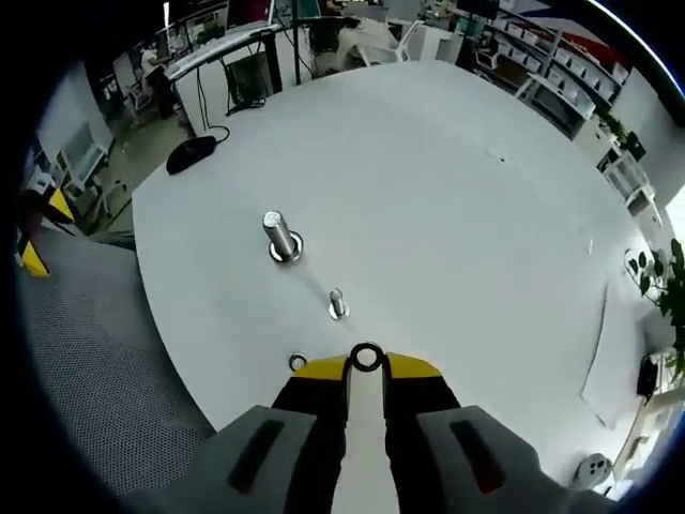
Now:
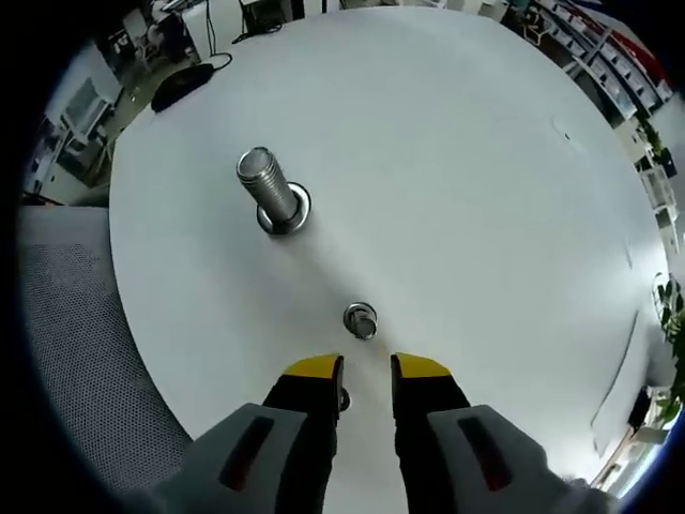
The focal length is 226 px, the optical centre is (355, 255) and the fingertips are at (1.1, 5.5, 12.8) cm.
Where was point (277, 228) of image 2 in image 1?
[284, 258]
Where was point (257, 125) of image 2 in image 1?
[259, 188]
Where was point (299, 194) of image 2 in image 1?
[295, 238]
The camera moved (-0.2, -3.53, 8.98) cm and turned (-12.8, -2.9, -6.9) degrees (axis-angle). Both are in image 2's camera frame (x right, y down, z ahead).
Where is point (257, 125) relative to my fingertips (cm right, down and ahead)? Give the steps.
Match in image 1: (259, 188)
Lens distortion: too large to triangulate
Depth by eye ~ 17.7 cm
Right of the camera ~ -9.5 cm
Down from the camera ~ -12.6 cm
From the fingertips = (right, down, depth) - fingertips = (-9.5, -12.6, 17.7) - (1.1, 5.5, 12.8) = (-10.6, -18.1, 4.9) cm
If I closed now, would that point be between the fingertips? no
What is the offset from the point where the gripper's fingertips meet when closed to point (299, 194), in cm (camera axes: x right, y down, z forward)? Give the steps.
Match in image 1: (295, 238)
Lens distortion: too large to triangulate
Depth by eye ~ 15.0 cm
Right of the camera ~ -3.9 cm
Down from the camera ~ -4.3 cm
From the fingertips = (right, down, depth) - fingertips = (-3.9, -4.3, 15.0) - (1.1, 5.5, 12.8) = (-5.0, -9.8, 2.2) cm
If I closed now, would that point be between the fingertips? no
